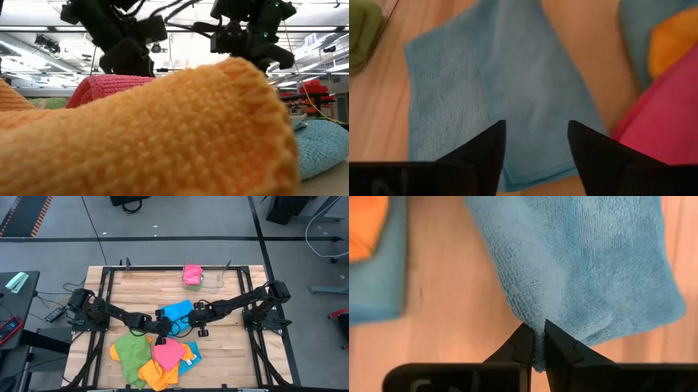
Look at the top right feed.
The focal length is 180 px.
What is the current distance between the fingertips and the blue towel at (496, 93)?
Around 9.3 cm.
